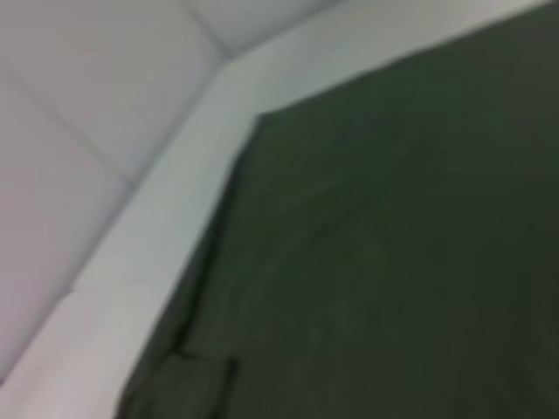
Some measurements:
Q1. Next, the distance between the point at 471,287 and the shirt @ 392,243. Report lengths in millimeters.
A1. 90

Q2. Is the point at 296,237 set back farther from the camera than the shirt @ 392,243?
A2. yes

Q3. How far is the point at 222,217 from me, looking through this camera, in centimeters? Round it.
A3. 67

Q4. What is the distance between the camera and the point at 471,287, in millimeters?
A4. 358

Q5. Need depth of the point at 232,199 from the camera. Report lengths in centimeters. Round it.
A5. 68

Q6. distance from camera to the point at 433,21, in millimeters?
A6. 672

